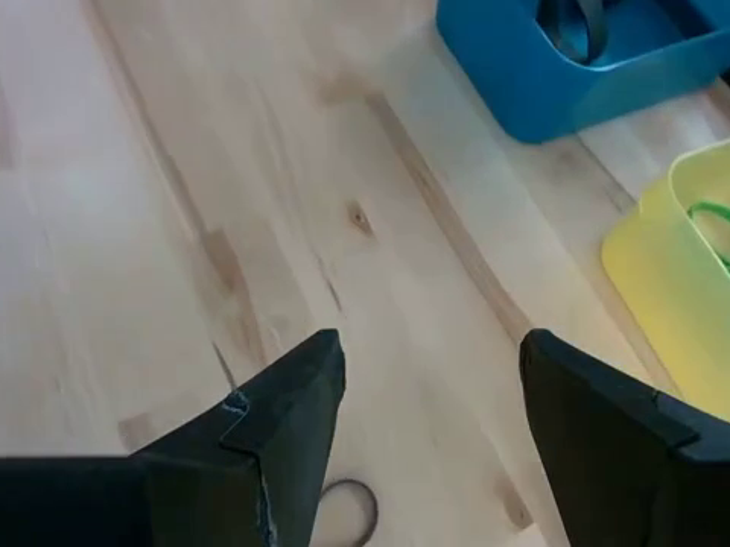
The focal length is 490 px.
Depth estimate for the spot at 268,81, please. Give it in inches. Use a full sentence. The depth of the spot at 268,81 is 10.5 inches.
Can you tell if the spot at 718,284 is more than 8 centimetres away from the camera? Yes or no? yes
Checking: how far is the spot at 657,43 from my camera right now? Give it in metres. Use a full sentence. Measured from the camera, the spot at 657,43 is 0.316 metres away.
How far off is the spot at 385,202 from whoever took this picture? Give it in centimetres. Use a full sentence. The camera is separated from the spot at 385,202 by 24.7 centimetres.
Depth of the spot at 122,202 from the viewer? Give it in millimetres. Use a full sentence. Seen from the camera, the spot at 122,202 lies at a depth of 229 millimetres.
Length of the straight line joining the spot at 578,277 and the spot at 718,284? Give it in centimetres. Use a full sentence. The segment joining the spot at 578,277 and the spot at 718,284 has a length of 6.8 centimetres.
